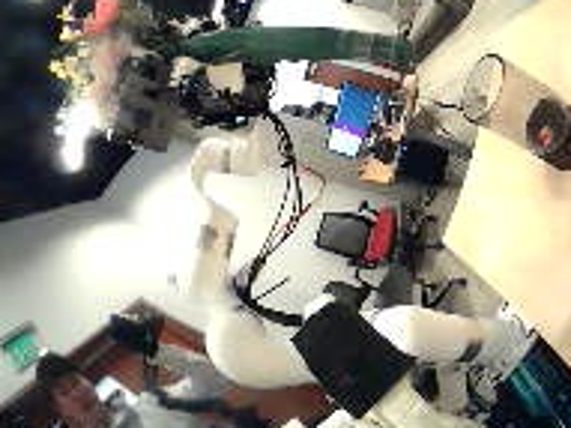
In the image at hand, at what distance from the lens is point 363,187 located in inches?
103.81

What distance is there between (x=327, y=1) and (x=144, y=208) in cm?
461.5

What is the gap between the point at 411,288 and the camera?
1.21m

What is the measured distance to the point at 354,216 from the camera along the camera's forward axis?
229.1cm

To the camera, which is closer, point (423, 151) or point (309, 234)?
point (423, 151)

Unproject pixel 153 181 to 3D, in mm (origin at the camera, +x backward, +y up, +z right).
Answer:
(-2554, 349, -1619)

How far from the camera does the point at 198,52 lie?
0.20m

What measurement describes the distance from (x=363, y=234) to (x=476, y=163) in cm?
172.5

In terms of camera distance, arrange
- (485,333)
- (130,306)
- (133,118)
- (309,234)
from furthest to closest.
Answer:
(309,234) > (130,306) > (485,333) > (133,118)

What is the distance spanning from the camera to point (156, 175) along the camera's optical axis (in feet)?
8.59

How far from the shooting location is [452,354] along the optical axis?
30.4 cm

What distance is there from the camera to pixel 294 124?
2516mm

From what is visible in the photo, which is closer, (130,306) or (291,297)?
(130,306)

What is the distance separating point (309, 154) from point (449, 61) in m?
2.14

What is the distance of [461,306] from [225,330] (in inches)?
62.65

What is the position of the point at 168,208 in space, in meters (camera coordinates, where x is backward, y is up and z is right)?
(-2.343, 0.031, -1.270)

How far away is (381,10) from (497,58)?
4696mm

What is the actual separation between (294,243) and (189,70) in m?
2.13

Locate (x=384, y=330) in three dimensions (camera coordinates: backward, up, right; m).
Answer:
(-0.367, -0.215, 0.170)

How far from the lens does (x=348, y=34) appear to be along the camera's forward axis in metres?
0.15

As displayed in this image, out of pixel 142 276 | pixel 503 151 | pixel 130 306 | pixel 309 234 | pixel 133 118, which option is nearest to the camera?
pixel 133 118

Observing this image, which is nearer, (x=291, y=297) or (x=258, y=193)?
(x=291, y=297)

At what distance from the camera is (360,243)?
217.9cm
